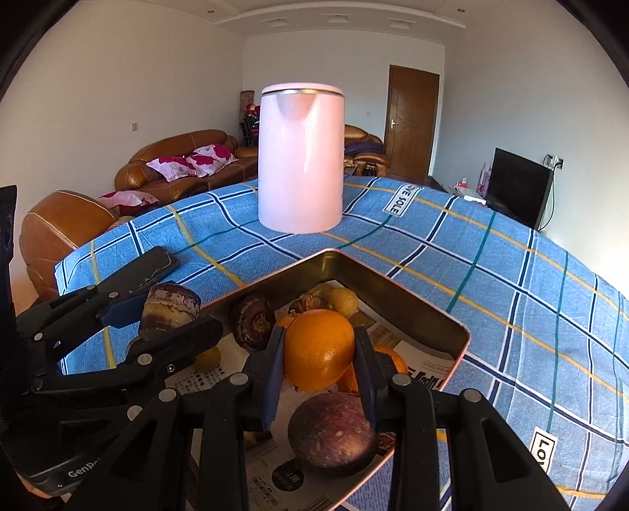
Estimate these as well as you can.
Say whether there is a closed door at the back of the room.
Yes, there is.
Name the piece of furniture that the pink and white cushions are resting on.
The brown sofa.
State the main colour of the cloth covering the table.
The cloth is mainly blue.
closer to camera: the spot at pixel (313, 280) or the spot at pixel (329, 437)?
the spot at pixel (329, 437)
